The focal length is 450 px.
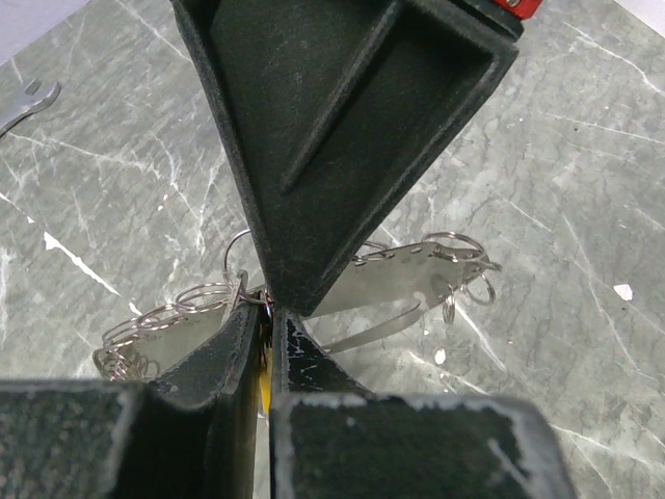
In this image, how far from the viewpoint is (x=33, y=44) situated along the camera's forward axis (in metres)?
0.496

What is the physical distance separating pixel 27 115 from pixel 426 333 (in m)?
0.435

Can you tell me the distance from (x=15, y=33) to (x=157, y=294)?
0.424 meters

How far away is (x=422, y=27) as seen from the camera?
0.088 m

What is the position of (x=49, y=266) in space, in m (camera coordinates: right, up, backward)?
(-0.214, -0.013, -0.317)

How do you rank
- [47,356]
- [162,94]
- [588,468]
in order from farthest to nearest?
[162,94], [47,356], [588,468]

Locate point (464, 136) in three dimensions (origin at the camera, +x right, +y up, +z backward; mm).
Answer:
(94, 81, -333)

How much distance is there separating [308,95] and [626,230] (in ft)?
0.836

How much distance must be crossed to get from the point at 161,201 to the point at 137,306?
90 millimetres

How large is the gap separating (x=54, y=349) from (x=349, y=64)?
0.284 m

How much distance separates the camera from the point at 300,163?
102 millimetres

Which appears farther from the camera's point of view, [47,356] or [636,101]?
[636,101]

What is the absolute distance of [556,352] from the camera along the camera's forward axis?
0.246 meters

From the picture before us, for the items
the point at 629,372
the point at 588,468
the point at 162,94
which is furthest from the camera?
the point at 162,94

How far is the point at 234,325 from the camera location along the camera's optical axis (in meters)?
0.111

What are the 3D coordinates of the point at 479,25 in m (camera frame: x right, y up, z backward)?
(0.026, 0.041, -0.084)

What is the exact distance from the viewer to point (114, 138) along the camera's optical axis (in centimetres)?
38.5

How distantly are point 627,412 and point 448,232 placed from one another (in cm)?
12.9

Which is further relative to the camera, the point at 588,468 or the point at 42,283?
the point at 42,283

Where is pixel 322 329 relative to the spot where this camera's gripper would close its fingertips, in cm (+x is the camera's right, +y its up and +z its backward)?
(1.4, -2.9, -11.9)

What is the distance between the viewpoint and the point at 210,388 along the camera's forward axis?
0.074m

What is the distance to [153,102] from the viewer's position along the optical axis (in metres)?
0.405

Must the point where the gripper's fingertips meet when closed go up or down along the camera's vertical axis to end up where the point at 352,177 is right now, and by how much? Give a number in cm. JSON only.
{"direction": "up", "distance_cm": 3.5}

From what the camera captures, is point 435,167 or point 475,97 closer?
point 475,97

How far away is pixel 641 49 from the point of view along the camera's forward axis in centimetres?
35.8

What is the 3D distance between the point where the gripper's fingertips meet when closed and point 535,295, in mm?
178

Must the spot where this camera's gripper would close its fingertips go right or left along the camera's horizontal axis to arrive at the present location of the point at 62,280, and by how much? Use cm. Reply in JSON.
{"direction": "left", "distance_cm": 17.6}
